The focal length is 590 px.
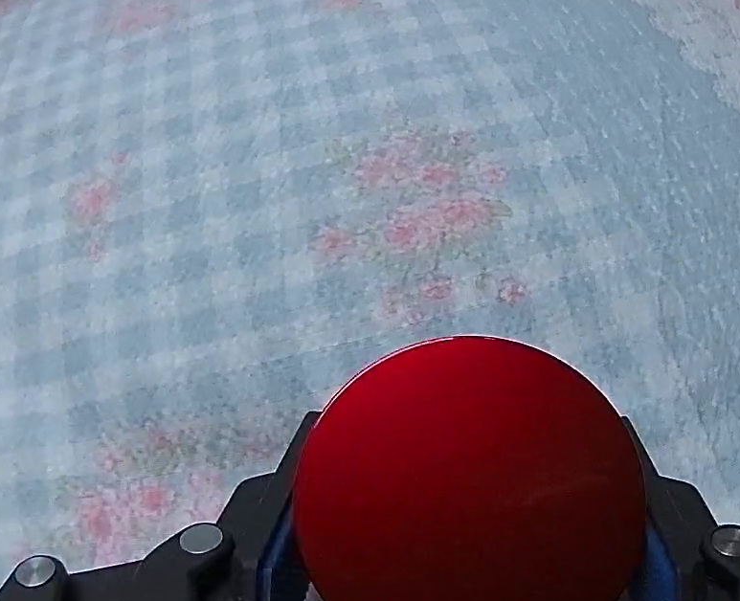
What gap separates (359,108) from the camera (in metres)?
0.16

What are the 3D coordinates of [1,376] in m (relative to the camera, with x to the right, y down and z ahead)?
(-0.096, 0.019, 0.129)

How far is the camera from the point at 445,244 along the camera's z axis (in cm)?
13.4

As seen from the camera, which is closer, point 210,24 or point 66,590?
point 66,590

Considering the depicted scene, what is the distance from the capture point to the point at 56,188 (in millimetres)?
157

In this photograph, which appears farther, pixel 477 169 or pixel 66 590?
pixel 477 169

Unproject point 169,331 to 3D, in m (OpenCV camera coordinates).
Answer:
(-0.046, 0.007, 0.130)

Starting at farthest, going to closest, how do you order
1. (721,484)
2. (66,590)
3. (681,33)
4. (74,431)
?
(681,33) > (74,431) > (721,484) > (66,590)

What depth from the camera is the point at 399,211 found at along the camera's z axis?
14.0 centimetres

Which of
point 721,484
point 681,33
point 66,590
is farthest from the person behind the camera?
point 681,33

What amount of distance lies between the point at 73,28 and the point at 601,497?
0.799 ft

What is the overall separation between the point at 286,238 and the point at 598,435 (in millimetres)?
88

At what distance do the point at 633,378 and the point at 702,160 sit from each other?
7.2cm

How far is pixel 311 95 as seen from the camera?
16.3 cm

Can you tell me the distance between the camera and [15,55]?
198 mm

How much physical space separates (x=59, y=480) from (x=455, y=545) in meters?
0.09

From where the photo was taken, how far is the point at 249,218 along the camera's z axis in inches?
5.64

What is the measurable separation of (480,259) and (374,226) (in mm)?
26

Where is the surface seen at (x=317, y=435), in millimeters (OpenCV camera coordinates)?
(-8, 19, 82)

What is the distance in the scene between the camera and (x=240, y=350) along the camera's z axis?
0.414ft

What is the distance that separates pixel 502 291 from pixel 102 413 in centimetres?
9.4

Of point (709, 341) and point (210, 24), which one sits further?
point (210, 24)

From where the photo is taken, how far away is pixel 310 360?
0.12 meters
